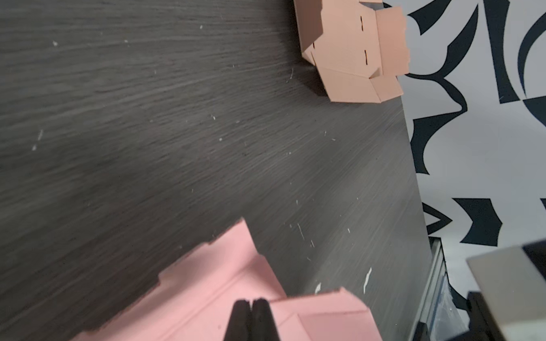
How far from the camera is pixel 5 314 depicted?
3.81 inches

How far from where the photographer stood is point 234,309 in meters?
0.088

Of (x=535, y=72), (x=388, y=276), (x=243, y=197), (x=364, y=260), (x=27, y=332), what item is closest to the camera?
(x=27, y=332)

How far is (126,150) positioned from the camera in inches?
5.31

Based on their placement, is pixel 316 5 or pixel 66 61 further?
pixel 316 5

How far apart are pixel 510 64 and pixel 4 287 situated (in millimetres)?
643

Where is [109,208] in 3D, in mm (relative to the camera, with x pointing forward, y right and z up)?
(127, -81, -17)

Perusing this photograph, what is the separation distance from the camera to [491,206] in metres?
0.556

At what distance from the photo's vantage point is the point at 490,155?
528 mm

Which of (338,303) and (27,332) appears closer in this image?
(27,332)

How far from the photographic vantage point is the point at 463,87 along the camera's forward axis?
0.514 metres

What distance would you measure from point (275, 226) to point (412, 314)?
368 mm

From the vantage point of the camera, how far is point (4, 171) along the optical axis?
0.098 meters

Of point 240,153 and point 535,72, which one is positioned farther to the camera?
point 535,72

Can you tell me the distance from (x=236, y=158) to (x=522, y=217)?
23.15 inches

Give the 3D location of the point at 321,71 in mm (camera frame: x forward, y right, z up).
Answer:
(283, 49, 95)

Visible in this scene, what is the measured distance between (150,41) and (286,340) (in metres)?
0.180

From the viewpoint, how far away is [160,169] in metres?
0.149

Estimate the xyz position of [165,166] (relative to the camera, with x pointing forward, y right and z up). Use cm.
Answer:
(15.1, -6.2, 0.2)

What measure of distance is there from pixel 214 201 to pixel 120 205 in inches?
2.36

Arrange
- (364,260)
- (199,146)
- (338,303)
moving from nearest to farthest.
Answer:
(338,303) → (199,146) → (364,260)

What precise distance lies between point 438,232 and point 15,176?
712 mm

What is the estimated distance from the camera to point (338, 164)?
312mm
